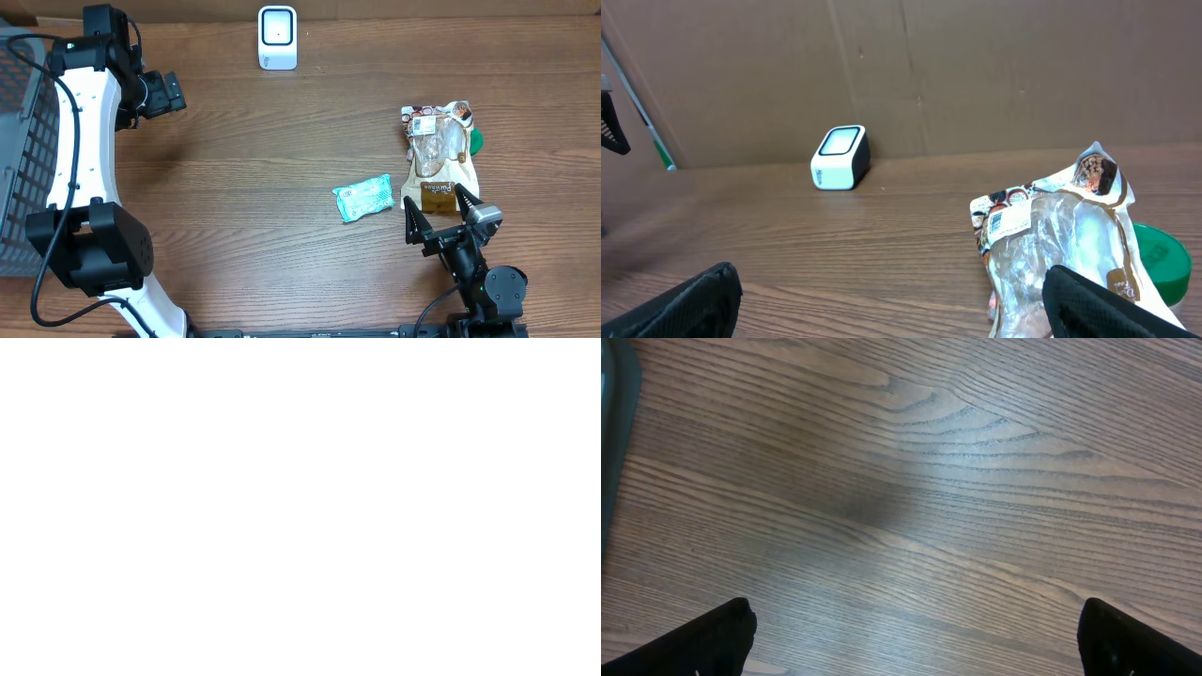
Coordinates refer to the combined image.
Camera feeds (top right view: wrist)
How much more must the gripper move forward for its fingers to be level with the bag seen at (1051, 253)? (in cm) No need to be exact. 11 cm ahead.
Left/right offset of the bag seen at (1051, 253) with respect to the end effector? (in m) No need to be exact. It's 0.11 m right.
